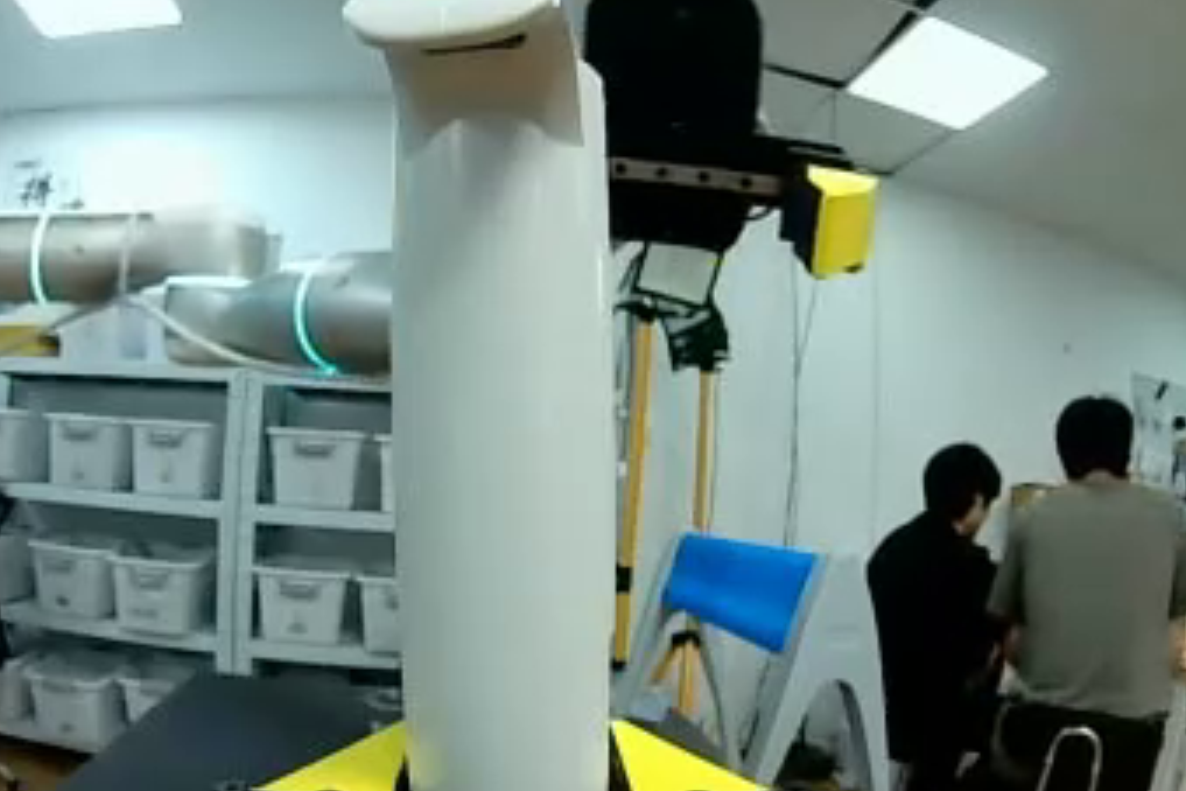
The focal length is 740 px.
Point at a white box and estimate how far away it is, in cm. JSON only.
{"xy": [313, 463], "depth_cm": 214.9}
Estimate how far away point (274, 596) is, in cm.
212.2
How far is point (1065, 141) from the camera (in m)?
2.29
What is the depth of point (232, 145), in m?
2.69
